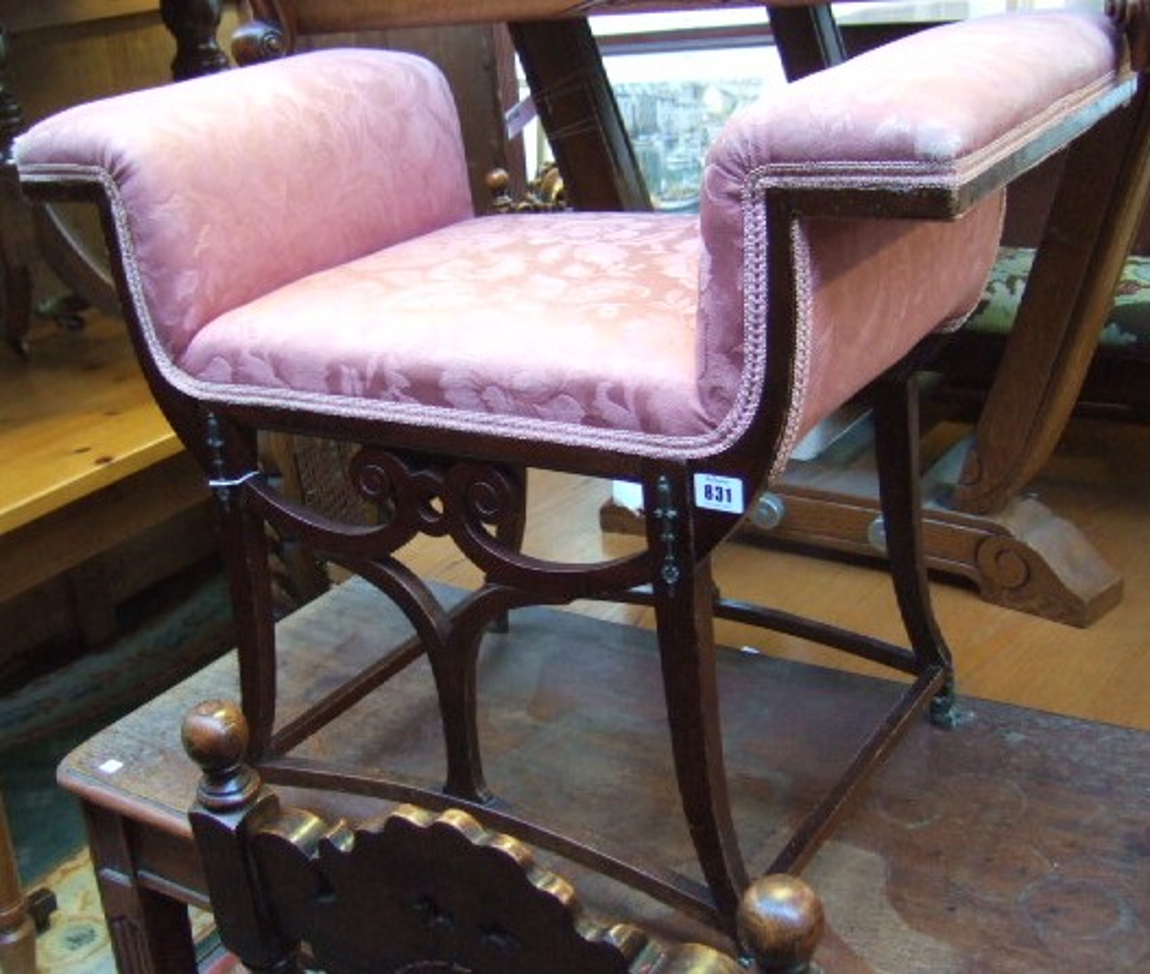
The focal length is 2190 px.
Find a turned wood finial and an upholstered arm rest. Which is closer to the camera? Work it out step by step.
Turned wood finial: at (219, 754), depth ≈ 128.2 cm
Upholstered arm rest: at (260, 173), depth ≈ 156.8 cm
Compare the depths: 128.2 < 156.8
Answer: turned wood finial
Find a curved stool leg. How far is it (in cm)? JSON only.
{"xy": [695, 695], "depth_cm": 142.6}
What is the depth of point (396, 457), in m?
1.507
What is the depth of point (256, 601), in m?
1.617
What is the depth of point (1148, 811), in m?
1.615
